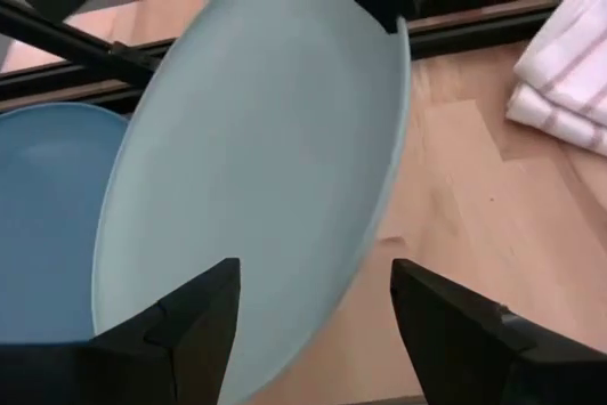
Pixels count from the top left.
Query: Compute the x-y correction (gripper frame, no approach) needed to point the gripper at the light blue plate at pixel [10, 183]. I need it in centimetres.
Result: To line the gripper up with the light blue plate at pixel [10, 183] in its own frame, it should move 27.5 cm to the left and 4.7 cm down.
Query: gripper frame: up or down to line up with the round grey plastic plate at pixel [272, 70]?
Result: To aim directly at the round grey plastic plate at pixel [272, 70], the end effector must shift, in its own frame, up.
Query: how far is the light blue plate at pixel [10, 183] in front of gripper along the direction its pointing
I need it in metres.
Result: The light blue plate at pixel [10, 183] is 0.244 m ahead.
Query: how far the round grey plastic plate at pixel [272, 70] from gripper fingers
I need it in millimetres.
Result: About 126 mm straight-line.
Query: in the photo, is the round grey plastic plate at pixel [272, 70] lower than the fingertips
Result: No.
